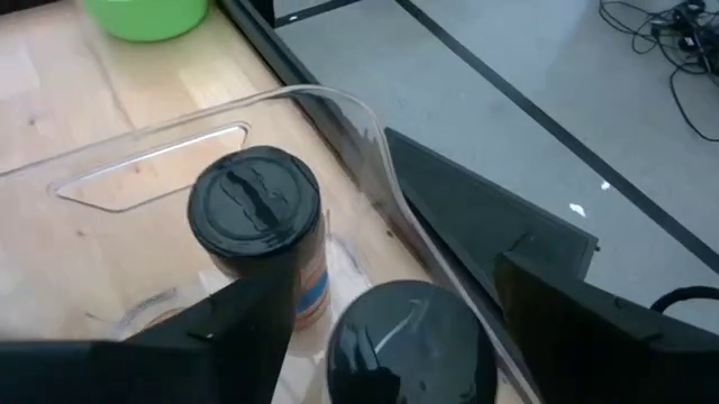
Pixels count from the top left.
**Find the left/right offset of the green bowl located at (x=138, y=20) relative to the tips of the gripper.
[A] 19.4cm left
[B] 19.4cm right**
A

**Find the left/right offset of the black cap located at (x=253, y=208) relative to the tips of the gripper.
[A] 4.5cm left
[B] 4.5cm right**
A

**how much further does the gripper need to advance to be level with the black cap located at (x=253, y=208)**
1.2cm

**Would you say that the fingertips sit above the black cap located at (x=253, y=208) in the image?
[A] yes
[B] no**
B

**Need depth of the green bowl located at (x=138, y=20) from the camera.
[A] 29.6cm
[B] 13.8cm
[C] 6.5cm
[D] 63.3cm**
A

